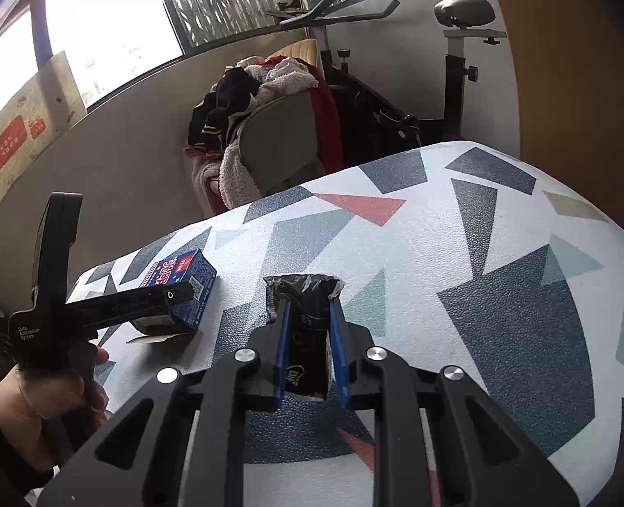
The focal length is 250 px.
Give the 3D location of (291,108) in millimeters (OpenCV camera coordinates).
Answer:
(-61, -429, 662)

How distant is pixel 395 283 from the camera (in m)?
0.184

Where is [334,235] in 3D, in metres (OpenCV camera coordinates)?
(0.023, -0.018, 0.255)

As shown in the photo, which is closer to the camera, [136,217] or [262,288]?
[262,288]

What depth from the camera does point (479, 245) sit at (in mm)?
177

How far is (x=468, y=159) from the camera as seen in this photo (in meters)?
0.285

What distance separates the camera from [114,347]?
228 millimetres

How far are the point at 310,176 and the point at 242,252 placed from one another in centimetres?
63.3

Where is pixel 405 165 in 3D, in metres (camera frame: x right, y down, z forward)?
(0.132, -0.123, 0.323)

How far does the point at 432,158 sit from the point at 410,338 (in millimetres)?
278

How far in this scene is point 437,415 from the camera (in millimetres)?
58

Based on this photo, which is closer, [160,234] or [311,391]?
[311,391]

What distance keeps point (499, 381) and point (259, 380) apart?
0.130 meters

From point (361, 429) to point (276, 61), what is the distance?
91.0 centimetres

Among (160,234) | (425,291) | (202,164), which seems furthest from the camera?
(160,234)

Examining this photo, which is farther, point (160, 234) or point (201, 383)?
point (160, 234)

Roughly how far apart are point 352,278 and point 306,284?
0.085 metres

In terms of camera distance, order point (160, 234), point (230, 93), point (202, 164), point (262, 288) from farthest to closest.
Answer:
1. point (160, 234)
2. point (202, 164)
3. point (230, 93)
4. point (262, 288)

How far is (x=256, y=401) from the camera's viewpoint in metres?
0.065

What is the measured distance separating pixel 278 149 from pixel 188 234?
425 mm

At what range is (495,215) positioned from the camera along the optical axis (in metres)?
0.194

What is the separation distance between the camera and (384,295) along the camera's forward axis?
0.179 m

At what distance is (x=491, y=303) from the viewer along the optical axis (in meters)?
0.138
